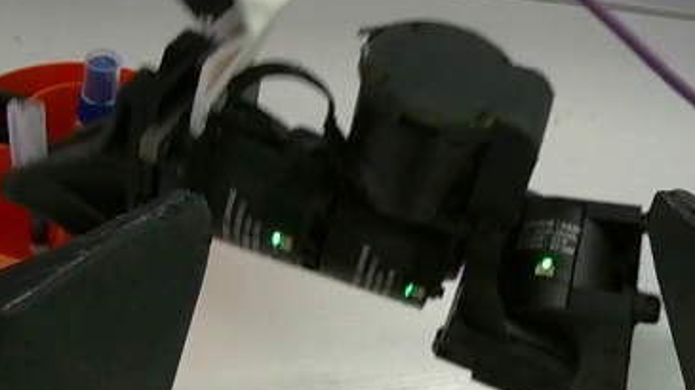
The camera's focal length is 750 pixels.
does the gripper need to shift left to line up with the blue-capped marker Yes
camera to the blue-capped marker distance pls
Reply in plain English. The distance between the lens and the blue-capped marker is 37.4 centimeters.
